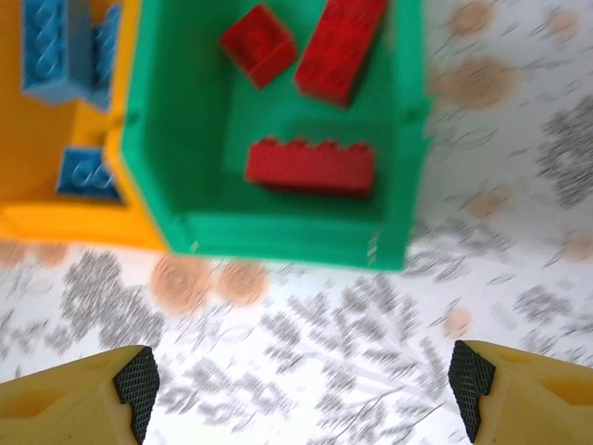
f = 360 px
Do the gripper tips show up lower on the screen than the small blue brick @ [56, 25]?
Yes.
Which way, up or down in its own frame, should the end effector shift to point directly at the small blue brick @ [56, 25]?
It's up.
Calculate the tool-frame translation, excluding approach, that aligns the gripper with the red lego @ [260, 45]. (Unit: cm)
You'd move 2.2 cm left and 7.6 cm up.
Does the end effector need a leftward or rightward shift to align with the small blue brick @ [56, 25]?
I'd say left.
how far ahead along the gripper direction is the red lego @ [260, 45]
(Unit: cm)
16.0 cm along the approach axis.
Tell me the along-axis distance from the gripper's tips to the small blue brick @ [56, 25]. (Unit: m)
That'd be 0.175 m.
